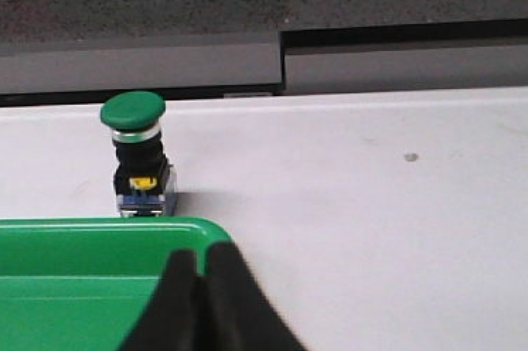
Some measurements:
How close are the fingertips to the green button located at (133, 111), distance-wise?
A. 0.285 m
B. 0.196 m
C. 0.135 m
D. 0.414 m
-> A
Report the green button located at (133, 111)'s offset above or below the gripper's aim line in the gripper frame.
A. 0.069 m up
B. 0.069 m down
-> B
